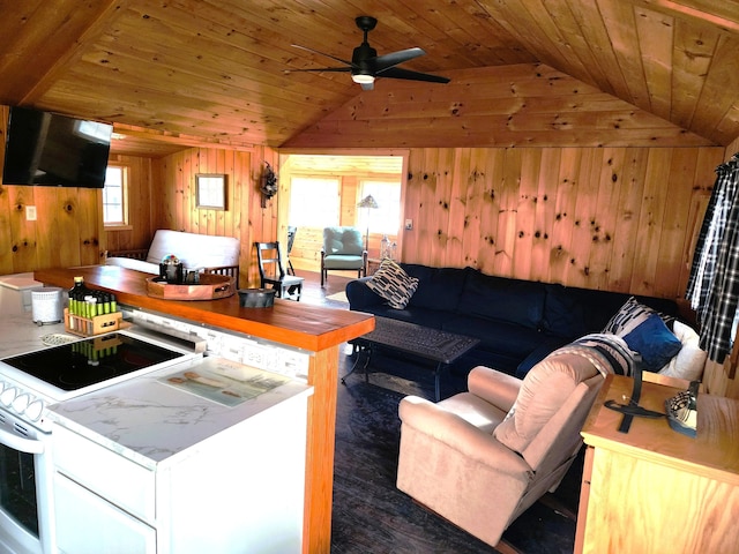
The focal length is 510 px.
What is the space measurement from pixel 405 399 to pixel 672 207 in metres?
3.06

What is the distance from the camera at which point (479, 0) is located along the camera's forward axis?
120 inches

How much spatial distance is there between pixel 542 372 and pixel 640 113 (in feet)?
10.5

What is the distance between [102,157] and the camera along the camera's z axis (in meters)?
4.54

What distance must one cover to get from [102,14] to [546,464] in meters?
3.60

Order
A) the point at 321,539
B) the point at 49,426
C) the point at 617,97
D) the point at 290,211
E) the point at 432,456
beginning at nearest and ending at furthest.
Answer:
the point at 49,426 → the point at 321,539 → the point at 432,456 → the point at 617,97 → the point at 290,211

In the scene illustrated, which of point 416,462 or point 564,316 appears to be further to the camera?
point 564,316

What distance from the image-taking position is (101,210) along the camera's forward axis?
4.64 meters

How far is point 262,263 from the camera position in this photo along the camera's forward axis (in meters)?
6.50

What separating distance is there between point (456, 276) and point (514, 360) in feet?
3.90

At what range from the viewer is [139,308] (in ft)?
7.42

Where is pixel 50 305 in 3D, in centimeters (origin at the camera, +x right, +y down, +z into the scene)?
(-146, 13, 232)

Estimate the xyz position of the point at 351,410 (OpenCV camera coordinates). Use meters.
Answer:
(-0.13, 0.93, 3.55)

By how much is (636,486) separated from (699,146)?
3613 mm

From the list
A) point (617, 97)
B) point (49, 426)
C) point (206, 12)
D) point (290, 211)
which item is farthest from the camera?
point (290, 211)

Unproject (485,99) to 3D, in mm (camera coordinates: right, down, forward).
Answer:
(1111, -1698, 4863)

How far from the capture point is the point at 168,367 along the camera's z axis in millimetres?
1838

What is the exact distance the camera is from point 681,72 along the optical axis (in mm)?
2188

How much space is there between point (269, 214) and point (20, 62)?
346 cm

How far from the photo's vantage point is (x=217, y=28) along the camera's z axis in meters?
3.73

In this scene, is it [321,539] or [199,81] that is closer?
[321,539]

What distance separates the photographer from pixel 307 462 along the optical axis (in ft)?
5.95

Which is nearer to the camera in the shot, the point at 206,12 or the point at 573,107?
the point at 206,12
